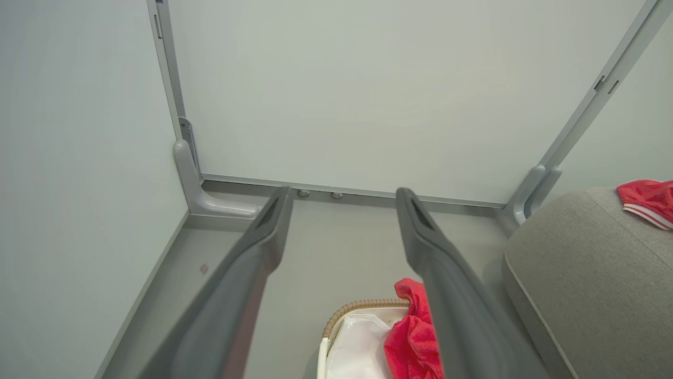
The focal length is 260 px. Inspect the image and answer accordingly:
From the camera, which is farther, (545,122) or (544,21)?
(545,122)

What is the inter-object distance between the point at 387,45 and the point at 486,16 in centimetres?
20.4

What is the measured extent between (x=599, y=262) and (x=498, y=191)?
0.419m

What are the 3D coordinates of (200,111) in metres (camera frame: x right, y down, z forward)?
(-0.316, -0.162, 0.582)

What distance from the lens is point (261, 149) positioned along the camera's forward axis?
2.143ft

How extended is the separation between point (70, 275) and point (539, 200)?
1.096 metres

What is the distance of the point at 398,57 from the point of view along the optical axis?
54.0 centimetres

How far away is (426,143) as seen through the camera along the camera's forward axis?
67.5 cm

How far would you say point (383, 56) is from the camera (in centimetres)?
53.7

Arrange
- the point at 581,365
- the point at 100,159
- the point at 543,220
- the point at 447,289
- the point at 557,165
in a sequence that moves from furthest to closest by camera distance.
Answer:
1. the point at 557,165
2. the point at 543,220
3. the point at 581,365
4. the point at 100,159
5. the point at 447,289

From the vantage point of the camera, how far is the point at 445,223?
2.685 feet

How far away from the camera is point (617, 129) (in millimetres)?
677

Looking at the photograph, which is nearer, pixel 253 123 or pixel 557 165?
pixel 253 123

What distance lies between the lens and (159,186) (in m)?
0.451

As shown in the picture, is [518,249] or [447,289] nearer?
[447,289]

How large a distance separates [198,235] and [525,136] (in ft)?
2.933

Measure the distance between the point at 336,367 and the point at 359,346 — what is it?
49mm

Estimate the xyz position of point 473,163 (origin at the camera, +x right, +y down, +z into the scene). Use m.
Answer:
(0.388, -0.053, 0.723)

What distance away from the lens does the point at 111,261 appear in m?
0.344

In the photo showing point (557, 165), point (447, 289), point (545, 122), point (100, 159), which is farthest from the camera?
point (557, 165)

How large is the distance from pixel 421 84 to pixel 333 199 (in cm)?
42.2

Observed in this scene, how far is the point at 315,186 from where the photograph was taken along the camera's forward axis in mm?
739

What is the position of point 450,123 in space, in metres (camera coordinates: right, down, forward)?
(0.287, -0.147, 0.645)
